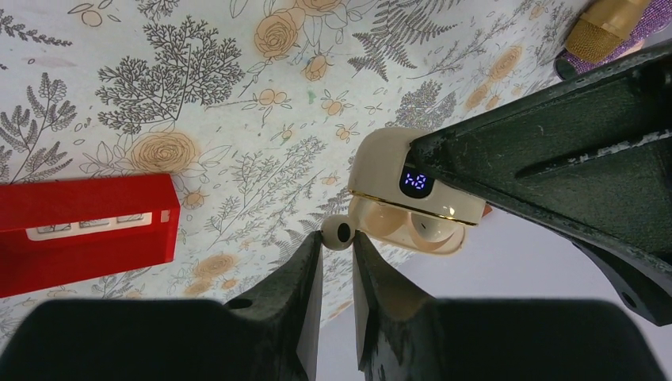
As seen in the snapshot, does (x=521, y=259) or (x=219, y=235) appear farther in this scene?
(x=521, y=259)

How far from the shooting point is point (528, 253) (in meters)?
0.637

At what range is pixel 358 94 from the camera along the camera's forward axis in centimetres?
27.4

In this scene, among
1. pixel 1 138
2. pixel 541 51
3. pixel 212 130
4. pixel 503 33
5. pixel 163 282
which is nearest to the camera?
pixel 1 138

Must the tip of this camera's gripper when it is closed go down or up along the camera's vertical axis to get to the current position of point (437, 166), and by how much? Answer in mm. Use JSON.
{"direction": "up", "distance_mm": 28}

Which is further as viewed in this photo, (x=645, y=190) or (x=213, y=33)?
(x=213, y=33)

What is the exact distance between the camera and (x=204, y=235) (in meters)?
0.313

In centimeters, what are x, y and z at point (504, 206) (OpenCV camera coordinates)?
(5.6, 0.4, 11.5)

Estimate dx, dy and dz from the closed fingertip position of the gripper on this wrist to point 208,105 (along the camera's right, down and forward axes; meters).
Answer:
(-0.081, -0.074, 0.064)

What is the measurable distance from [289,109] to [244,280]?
25.3cm

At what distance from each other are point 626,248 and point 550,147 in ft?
0.120

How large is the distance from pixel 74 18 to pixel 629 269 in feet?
0.836

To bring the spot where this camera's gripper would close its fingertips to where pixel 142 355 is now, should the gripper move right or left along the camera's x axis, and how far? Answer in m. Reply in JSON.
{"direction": "left", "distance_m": 0.017}

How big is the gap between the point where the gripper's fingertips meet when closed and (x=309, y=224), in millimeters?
249

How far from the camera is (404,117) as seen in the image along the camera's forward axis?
330 millimetres

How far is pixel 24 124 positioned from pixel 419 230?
19.9 centimetres

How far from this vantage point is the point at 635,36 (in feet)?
1.205

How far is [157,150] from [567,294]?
66.6 cm

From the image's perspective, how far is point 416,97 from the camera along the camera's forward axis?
0.315m

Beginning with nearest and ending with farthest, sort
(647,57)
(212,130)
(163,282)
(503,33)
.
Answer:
(647,57) < (212,130) < (503,33) < (163,282)

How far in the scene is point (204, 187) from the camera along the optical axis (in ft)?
0.875

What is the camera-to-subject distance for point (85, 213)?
0.634ft

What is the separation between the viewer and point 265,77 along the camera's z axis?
219 millimetres

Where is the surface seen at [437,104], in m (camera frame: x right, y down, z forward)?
(0.098, -0.090, 0.341)

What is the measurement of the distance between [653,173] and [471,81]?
262 mm

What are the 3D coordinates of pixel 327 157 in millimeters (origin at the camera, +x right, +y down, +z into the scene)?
(-11, -34, 316)

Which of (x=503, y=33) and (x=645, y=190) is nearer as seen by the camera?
(x=645, y=190)
